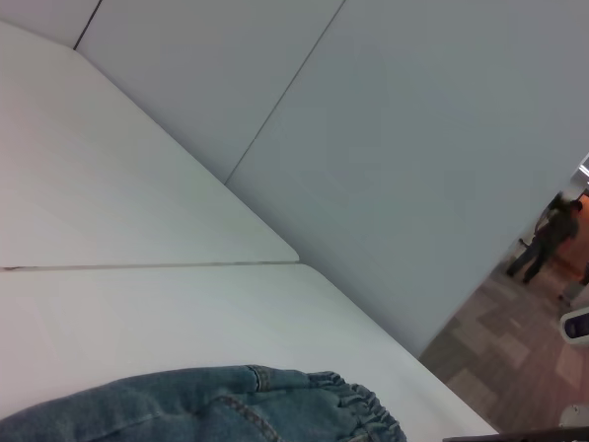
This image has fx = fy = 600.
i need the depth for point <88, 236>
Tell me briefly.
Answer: Close to 20.4 inches.
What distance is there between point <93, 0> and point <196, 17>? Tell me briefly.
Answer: Approximately 8.7 inches.
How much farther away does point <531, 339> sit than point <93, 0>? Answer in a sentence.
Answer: I'd say 140.5 inches.
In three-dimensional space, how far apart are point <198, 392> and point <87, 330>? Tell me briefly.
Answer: Somewhere around 3.8 inches.
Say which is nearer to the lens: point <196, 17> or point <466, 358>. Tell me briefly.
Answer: Point <196, 17>, I think.
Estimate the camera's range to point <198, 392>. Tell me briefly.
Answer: Roughly 14.4 inches from the viewpoint.
